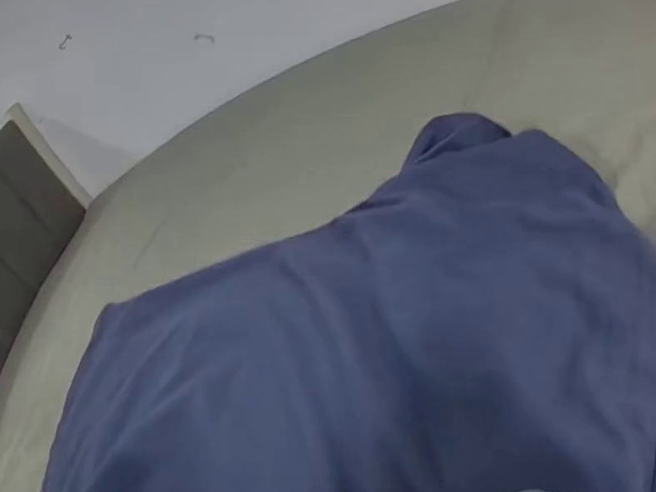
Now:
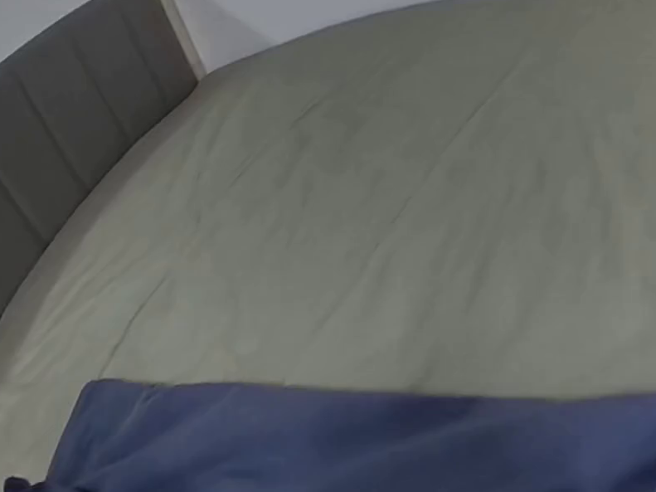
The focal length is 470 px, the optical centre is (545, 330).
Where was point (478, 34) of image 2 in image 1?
[287, 119]
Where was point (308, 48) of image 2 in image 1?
[162, 161]
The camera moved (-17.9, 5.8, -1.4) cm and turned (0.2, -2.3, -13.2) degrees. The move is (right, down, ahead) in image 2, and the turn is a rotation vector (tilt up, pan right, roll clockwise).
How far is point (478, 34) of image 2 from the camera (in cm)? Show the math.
In image 1: (287, 119)
Lens distortion: too large to triangulate
Depth by eye ≈ 62.2 cm
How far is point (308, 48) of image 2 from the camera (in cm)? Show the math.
In image 1: (162, 161)
Lens distortion: too large to triangulate
Depth by eye ≈ 76.2 cm
